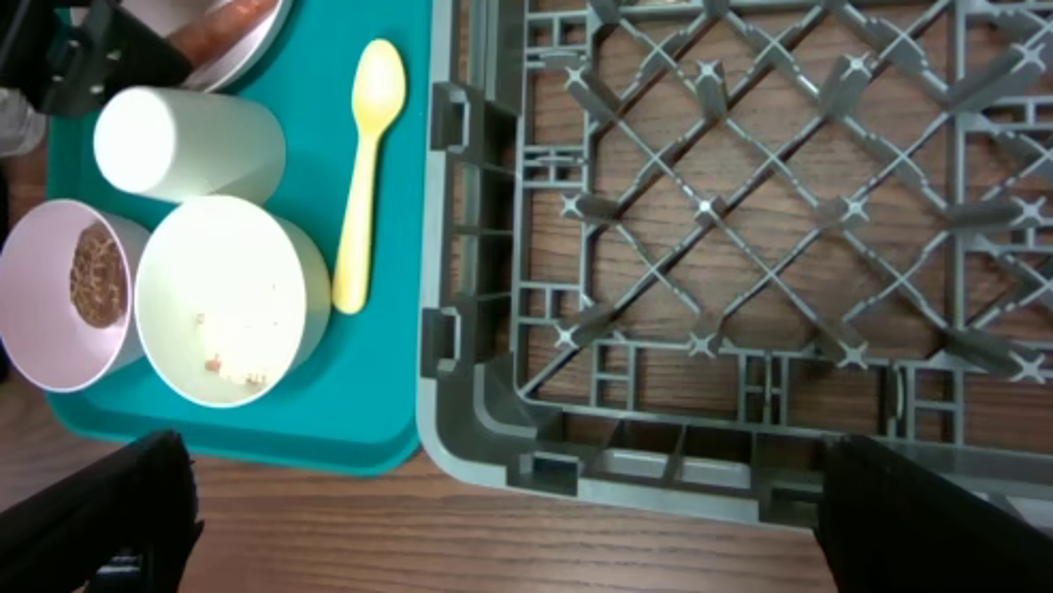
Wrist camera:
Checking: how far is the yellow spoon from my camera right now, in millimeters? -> roughly 402 mm
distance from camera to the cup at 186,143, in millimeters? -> roughly 363 mm
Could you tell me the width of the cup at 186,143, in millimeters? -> roughly 59 mm
